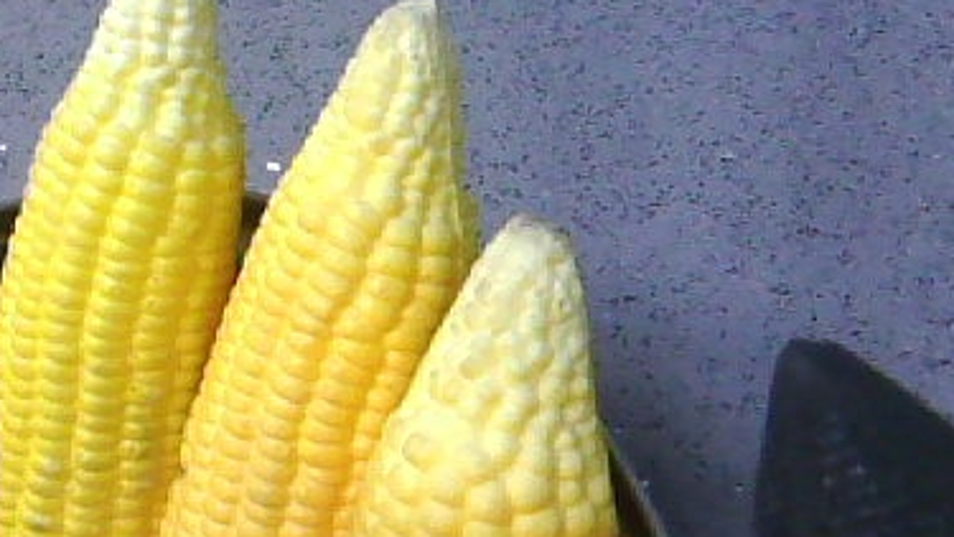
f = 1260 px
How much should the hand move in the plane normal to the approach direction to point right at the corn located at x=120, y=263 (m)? left 0.045, down 0.031
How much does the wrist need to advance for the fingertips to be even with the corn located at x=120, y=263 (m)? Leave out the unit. 0.095
